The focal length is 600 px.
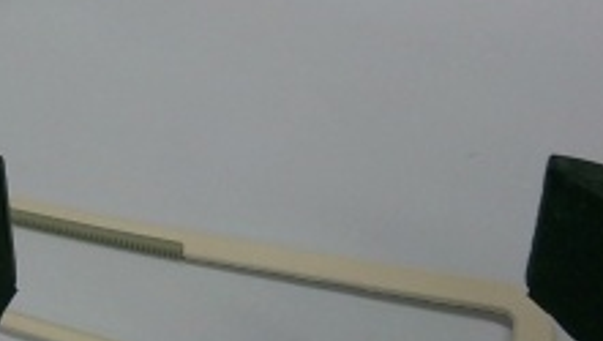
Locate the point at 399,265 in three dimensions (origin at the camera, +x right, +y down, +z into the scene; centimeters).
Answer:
(3.6, 3.6, 23.4)

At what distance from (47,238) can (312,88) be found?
0.154 metres

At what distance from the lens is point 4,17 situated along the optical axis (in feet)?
1.283

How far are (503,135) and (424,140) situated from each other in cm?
3.6

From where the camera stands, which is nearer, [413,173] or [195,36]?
[413,173]

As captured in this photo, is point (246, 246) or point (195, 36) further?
point (195, 36)

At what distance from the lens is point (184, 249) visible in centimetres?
23.8

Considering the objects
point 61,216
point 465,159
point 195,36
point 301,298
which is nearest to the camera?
point 301,298

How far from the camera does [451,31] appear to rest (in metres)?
0.353

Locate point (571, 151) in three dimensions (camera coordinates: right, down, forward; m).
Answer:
(0.117, -0.009, 0.278)

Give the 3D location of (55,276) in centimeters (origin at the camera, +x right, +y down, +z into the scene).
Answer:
(-9.9, 4.3, 23.1)

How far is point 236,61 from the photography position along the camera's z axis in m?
0.339

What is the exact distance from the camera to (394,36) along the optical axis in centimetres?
35.1

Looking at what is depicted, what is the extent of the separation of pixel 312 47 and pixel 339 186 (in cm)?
11.3

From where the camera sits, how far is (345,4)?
1.251ft

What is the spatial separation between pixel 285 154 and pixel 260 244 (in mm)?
56

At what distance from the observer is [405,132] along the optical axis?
290 millimetres

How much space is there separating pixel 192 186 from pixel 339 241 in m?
0.072

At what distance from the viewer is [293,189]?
0.870 ft

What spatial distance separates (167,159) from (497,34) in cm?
20.0

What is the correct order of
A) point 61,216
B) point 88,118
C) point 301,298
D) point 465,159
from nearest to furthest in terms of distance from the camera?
point 301,298, point 61,216, point 465,159, point 88,118

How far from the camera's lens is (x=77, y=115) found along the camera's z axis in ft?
1.008

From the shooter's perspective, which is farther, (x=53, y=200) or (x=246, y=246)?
(x=53, y=200)
